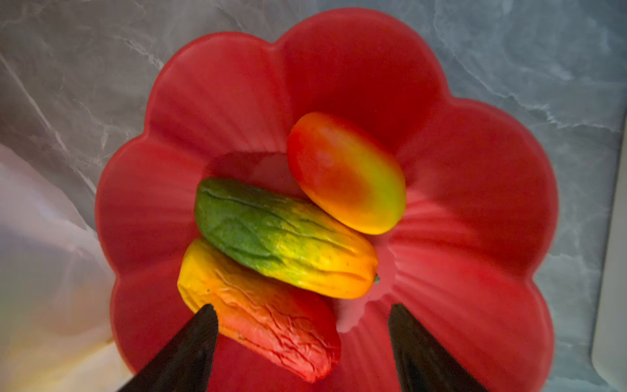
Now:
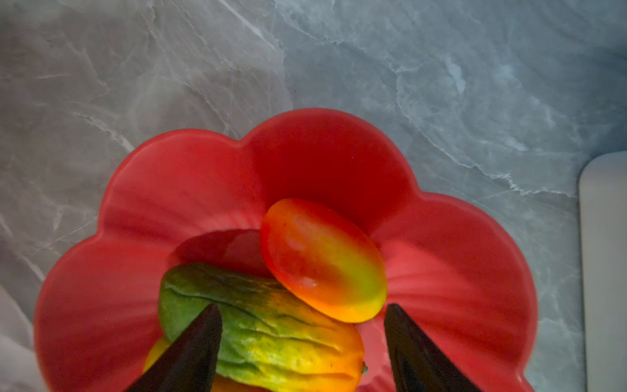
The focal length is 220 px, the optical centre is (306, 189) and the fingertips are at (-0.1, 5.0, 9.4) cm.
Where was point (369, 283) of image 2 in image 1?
[388, 193]
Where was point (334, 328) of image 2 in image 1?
[352, 236]
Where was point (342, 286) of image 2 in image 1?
[362, 195]
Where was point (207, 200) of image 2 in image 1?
[238, 115]
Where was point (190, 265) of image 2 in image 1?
[222, 178]
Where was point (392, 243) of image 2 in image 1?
[416, 164]
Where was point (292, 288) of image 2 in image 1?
[315, 196]
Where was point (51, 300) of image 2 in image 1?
[107, 192]
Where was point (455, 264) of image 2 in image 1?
[478, 181]
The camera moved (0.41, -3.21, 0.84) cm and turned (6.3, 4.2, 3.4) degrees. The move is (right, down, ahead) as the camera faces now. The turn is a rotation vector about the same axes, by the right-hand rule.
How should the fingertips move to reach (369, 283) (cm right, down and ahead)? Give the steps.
Match in image 1: (388, 193)
Lens distortion: small
Corrected for the turn = (388, 193) rotated by (-6.3, -4.2, -3.4) degrees = (371, 213)
Shift in y = 213 - 283 = -70 px
Pixels from centre = 213 - 189 = 24 px
Depth = (focal length * move down - pixels from centre * move ahead) / shift = (220 * (-3.21) - 24 * 0.84) / (-70) = (-706.2 - 20.16) / (-70) = -726.36 / (-70) = 10.4 cm
Right of the camera: about 3.0 cm
Down from the camera: about 4.2 cm
Offset = (right, down, depth) - fingertips = (3.0, 4.2, 10.4) - (-0.1, 5.0, 9.4) = (3.1, -0.8, 1.0) cm
Would the fingertips close on that exact spot? maybe
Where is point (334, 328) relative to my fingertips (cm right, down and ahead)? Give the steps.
Match in image 1: (352, 236)
Lens distortion: small
Corrected for the turn = (352, 236) rotated by (-6.3, -4.2, -3.4) degrees = (340, 259)
Shift in y = 259 - 328 = -69 px
Pixels from centre = 259 - 189 = 70 px
Depth = (focal length * move down - pixels from centre * move ahead) / shift = (220 * (-3.21) - 70 * 0.84) / (-69) = (-706.2 - 58.8) / (-69) = -765 / (-69) = 11.1 cm
Right of the camera: about 1.4 cm
Down from the camera: about 6.5 cm
Offset = (right, down, depth) - fingertips = (1.4, 6.5, 11.1) - (-0.1, 5.0, 9.4) = (1.5, 1.5, 1.7) cm
Would the fingertips close on that exact spot? no
